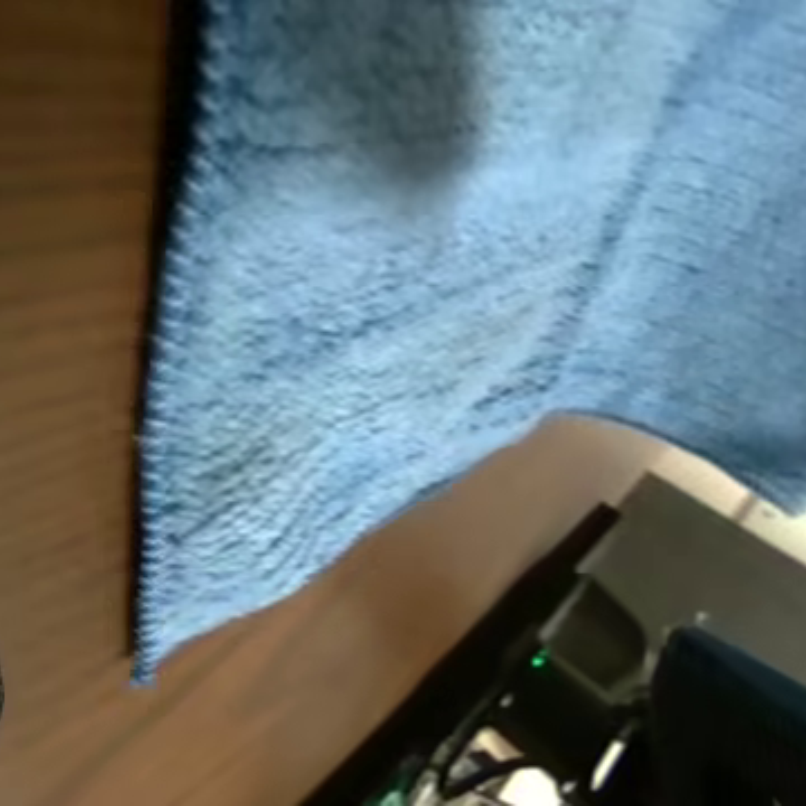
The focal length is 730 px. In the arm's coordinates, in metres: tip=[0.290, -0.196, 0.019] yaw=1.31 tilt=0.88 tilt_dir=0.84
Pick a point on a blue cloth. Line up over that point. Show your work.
Blue cloth: pixel (545, 204)
Where the gripper would land: (155, 522)
Offset right in the image ≈ 0.104 m
Offset up in the image ≈ 0.009 m
Image right, in the arm's axes = (cos(yaw), sin(yaw)) = (cos(1.31), sin(1.31)) = (0.258, 0.966)
Image up, in the arm's axes = (-sin(yaw), cos(yaw)) = (-0.966, 0.258)
Move = offset right * image right + offset up * image up = 0.104 * (0.258, 0.966) + 0.009 * (-0.966, 0.258) = (0.018, 0.103) m
New position = tip + move = (0.290, -0.196) + (0.018, 0.103) = (0.308, -0.093) m
Distance to move = sqrt(0.018^2 + 0.103^2) = 0.105 m
Lined up before the move (within 0.02 m)? 0.105 >= 0.02, so no
